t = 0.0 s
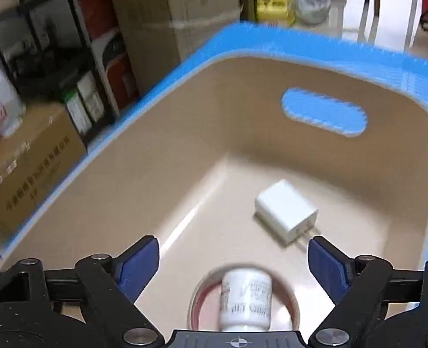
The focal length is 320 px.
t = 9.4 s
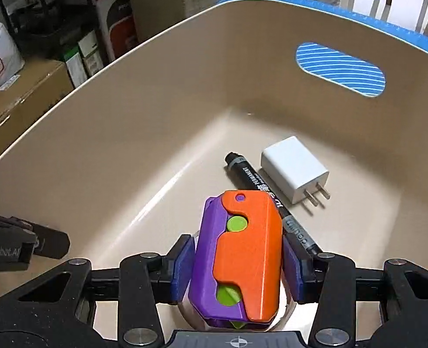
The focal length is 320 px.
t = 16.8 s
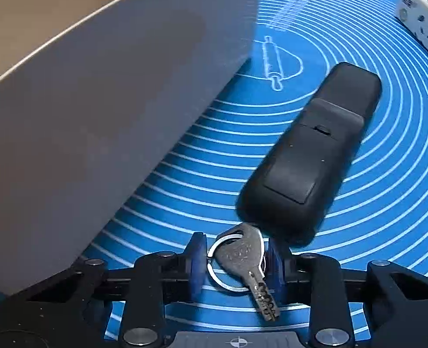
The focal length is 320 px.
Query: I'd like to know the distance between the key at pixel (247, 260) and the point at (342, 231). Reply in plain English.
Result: roughly 5.9 cm
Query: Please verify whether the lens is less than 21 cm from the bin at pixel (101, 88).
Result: Yes
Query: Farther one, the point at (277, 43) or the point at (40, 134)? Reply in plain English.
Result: The point at (277, 43) is more distant.
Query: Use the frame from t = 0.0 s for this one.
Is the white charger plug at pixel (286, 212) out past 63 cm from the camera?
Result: No
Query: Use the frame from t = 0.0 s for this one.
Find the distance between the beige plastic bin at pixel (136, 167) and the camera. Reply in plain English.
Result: Looks like 24.6 cm.
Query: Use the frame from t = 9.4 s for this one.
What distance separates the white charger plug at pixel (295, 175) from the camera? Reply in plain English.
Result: The white charger plug at pixel (295, 175) sits about 24.1 cm away.
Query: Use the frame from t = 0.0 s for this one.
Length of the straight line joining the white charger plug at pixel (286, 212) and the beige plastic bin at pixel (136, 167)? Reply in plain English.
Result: The distance is about 12.9 cm.
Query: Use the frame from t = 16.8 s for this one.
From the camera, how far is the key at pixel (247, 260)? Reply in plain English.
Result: Around 15.7 cm.
